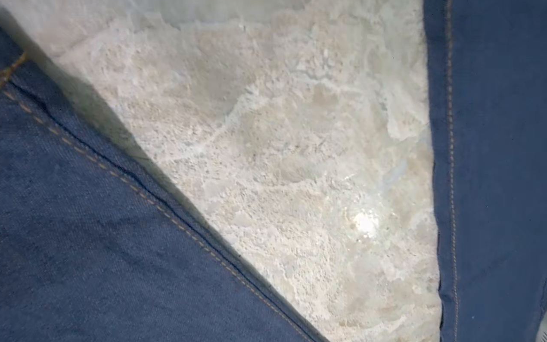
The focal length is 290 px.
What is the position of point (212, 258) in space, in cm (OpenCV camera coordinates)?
(-3.2, 4.4, 15.7)

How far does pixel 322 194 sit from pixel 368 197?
0.035 m

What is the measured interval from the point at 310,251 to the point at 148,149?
10.4 centimetres

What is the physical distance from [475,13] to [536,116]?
109 millimetres

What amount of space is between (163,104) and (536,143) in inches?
10.67

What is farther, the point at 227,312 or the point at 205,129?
the point at 227,312

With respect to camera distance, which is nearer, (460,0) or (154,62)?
(154,62)

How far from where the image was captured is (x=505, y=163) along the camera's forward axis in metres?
0.208

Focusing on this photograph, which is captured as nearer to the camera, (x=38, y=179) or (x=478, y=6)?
(x=38, y=179)

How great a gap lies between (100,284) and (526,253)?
0.383m

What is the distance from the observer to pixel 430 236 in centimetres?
21.3

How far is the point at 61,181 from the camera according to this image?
0.125 metres

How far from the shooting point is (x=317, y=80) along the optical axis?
14.3cm

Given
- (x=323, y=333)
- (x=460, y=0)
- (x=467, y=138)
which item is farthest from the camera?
(x=323, y=333)

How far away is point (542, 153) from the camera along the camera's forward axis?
0.724 ft

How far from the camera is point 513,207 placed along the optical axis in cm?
23.5

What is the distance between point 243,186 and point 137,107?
0.054 meters

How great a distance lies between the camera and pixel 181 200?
14.3 centimetres

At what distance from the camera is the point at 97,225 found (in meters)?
0.135

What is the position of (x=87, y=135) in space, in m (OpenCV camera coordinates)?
(-0.068, -0.011, 0.121)

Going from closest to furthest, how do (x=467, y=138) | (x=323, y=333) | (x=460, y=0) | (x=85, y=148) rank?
1. (x=85, y=148)
2. (x=460, y=0)
3. (x=467, y=138)
4. (x=323, y=333)

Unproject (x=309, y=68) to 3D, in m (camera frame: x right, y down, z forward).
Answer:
(0.018, -0.044, 0.140)

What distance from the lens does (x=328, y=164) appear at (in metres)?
0.161
